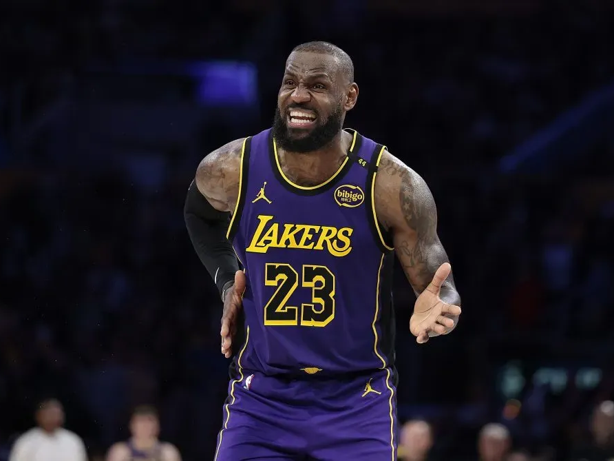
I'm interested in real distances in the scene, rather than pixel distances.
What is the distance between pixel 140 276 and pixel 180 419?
2649mm

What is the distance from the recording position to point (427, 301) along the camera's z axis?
8388mm

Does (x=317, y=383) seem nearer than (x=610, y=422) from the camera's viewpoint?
Yes

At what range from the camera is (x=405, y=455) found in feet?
61.1

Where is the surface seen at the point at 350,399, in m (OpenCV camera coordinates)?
(0.17, 0.66, 8.58)

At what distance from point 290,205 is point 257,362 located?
0.65m

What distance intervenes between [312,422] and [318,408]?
95 mm

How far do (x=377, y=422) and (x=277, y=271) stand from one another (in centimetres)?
72

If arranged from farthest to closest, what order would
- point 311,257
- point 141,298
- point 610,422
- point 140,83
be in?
point 140,83, point 141,298, point 610,422, point 311,257

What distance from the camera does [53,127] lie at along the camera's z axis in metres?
26.8

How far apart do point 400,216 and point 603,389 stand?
48.7ft

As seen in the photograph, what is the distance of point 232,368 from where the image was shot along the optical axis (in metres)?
9.01

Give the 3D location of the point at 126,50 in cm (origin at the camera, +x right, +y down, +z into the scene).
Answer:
(-240, -240, 2928)

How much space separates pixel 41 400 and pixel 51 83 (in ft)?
26.1

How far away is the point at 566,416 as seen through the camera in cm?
2287

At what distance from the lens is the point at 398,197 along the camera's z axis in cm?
856

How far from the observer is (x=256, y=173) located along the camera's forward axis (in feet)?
28.9

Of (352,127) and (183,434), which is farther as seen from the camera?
(352,127)

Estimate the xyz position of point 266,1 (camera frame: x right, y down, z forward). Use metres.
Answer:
(-0.62, -3.52, 33.69)

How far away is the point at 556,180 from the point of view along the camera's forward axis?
90.0 ft

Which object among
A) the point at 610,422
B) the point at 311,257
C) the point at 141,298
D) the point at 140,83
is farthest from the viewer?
the point at 140,83

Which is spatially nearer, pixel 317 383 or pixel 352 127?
pixel 317 383

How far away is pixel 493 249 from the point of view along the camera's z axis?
25.6 meters
